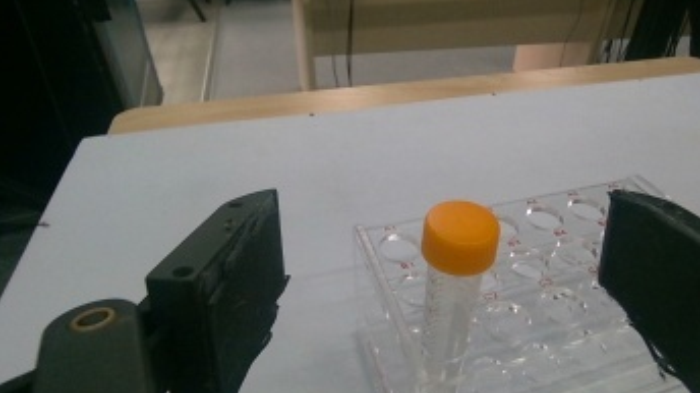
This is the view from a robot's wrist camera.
depth from camera for the orange cap at (462, 237)
Use cm.
11.6 centimeters
Give me the width of the orange cap at (462, 237), please. Use cm.
2.0 centimeters
